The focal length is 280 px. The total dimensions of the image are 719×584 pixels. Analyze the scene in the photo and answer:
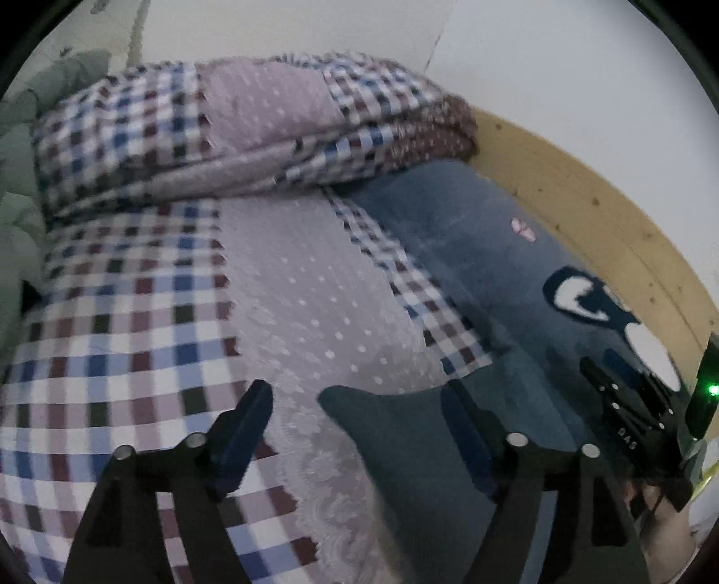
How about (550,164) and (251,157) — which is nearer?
(251,157)

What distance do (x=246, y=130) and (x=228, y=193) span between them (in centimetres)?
11.8

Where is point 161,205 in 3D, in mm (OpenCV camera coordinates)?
(-316, -174, 347)

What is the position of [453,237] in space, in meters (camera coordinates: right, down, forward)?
(0.183, -0.136, 0.472)

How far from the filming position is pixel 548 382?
0.949ft

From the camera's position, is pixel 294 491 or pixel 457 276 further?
pixel 457 276

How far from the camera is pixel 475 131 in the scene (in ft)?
1.78

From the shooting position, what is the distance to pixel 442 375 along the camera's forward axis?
32.5cm

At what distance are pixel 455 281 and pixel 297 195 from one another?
357 mm

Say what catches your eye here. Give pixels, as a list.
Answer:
- dark teal garment (418,454)

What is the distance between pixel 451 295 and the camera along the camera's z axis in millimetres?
437

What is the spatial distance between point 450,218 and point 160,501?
0.59 meters

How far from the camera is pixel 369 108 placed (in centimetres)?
40.6

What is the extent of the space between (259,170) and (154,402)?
1.277 ft

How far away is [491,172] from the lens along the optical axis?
62.0 cm

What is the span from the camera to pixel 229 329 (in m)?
0.26

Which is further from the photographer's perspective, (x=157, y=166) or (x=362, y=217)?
(x=362, y=217)

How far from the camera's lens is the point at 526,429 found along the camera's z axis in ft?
0.76
